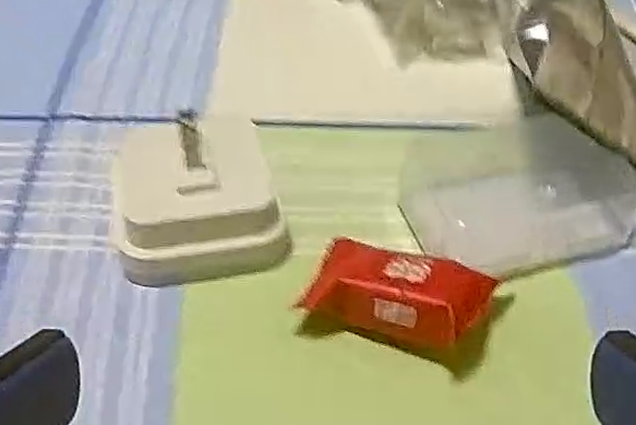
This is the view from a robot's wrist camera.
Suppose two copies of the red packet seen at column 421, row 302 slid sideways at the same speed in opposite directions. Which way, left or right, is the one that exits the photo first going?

right

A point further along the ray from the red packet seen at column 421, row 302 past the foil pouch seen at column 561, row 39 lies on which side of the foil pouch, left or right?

right

